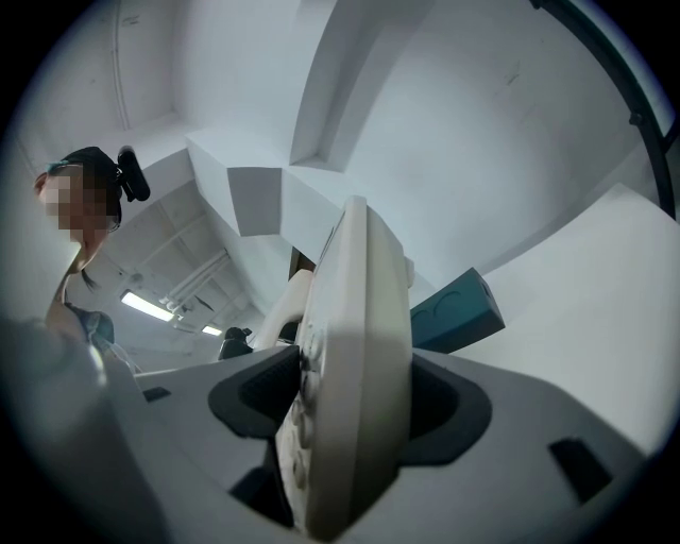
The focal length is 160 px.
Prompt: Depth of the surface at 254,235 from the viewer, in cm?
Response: Depth: 76.9 cm.

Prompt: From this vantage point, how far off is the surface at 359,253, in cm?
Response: Maybe 8.5 cm.

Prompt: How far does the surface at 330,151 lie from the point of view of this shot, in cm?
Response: 55.0 cm.

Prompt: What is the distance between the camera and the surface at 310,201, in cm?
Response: The depth is 54.8 cm.

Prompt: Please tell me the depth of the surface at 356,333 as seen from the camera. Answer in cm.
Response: About 6.4 cm.

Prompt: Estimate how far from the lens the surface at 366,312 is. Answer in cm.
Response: Around 7.1 cm.

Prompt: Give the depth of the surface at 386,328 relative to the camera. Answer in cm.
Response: Approximately 7.2 cm.

